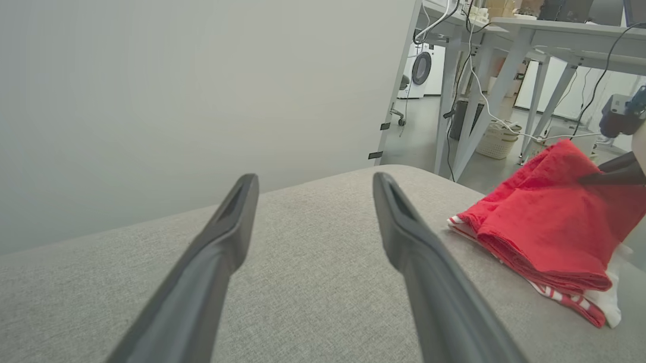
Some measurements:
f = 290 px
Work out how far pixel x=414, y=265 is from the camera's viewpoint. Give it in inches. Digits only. 3.0
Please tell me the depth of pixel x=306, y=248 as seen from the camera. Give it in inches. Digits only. 12.6
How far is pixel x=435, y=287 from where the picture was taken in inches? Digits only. 2.7
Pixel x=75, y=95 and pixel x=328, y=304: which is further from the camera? pixel x=75, y=95
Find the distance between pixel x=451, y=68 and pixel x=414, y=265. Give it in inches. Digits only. 55.9
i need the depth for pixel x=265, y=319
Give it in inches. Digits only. 9.2
